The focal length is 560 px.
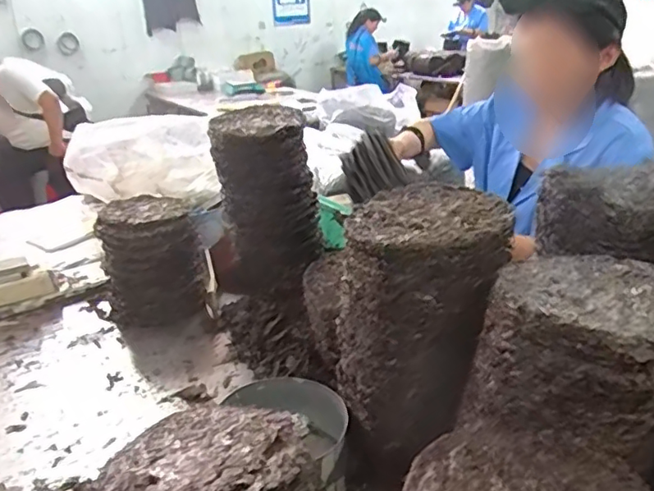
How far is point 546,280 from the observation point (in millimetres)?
592

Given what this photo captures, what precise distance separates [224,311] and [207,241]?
0.40m

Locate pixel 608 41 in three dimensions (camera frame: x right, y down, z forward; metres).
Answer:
(0.556, -0.403, 1.116)

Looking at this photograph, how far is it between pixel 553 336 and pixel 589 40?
0.87 m

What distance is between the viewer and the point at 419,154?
55.76 inches

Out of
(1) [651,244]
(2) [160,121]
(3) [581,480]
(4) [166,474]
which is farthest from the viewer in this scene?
(2) [160,121]

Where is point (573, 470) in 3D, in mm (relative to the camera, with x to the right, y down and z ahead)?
(210, 192, 482)

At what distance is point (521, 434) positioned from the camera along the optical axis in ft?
1.75

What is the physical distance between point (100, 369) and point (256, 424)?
24.44 inches

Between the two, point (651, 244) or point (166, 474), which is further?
point (651, 244)

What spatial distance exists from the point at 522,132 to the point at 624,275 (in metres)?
0.79

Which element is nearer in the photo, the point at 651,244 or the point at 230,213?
the point at 651,244

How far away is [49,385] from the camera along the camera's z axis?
3.489 ft

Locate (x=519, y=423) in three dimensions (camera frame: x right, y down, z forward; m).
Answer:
(0.189, 0.175, 0.557)

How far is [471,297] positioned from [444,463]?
218mm

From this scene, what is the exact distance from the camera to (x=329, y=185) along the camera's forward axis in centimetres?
196.6

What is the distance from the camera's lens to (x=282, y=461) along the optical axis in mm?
525

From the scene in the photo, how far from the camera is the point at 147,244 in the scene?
3.979 ft

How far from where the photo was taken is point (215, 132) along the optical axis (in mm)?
1175

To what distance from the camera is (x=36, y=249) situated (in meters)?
1.74

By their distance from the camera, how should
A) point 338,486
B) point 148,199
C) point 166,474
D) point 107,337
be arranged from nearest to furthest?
point 166,474, point 338,486, point 107,337, point 148,199

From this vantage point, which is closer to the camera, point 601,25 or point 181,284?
point 601,25

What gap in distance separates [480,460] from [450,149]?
3.702 ft
